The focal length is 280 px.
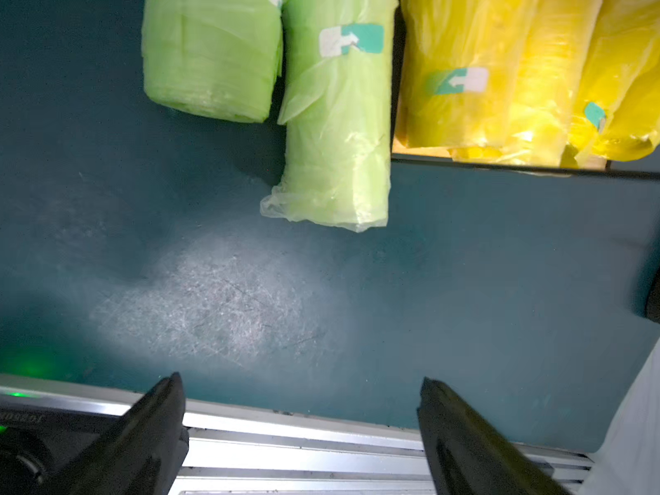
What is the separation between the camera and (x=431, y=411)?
0.305ft

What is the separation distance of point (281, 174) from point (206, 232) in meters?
0.05

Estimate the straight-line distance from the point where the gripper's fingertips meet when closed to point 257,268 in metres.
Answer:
0.09

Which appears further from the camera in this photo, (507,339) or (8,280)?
(507,339)

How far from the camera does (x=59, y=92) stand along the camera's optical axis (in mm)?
107

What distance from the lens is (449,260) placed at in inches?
9.94

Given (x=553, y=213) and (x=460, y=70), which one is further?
(x=553, y=213)

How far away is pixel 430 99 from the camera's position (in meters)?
0.14

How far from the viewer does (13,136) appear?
0.10 metres

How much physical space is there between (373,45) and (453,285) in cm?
20.7

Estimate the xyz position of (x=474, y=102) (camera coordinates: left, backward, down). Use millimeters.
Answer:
(-65, -133, -63)

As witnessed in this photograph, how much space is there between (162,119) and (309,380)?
0.19 metres

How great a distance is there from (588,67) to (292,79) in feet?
0.63

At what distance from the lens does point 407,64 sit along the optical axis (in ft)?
0.49

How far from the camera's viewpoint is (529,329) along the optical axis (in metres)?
0.35

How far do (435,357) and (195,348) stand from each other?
0.22 metres

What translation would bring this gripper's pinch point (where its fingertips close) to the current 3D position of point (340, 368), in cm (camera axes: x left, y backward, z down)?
(-1.7, -13.4, 4.4)

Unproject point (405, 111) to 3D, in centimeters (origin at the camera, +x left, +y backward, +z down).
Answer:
(-4.1, -15.8, -7.1)

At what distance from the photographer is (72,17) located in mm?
103

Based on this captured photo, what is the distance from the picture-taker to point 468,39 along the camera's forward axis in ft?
0.41

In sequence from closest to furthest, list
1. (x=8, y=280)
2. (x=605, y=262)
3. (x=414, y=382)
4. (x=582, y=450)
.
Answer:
1. (x=8, y=280)
2. (x=414, y=382)
3. (x=605, y=262)
4. (x=582, y=450)

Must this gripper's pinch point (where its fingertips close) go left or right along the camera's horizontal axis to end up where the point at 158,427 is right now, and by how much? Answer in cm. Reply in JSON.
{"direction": "left", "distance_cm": 3.9}

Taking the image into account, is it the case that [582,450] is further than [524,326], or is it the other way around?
[582,450]

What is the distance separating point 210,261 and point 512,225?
0.890 feet

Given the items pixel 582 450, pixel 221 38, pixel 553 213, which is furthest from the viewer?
pixel 582 450

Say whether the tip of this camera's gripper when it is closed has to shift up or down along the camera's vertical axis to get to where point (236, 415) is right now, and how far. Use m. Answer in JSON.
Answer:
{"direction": "down", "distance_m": 0.065}

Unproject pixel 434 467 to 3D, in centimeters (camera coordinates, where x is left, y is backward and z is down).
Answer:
(-3.2, -9.2, 6.4)
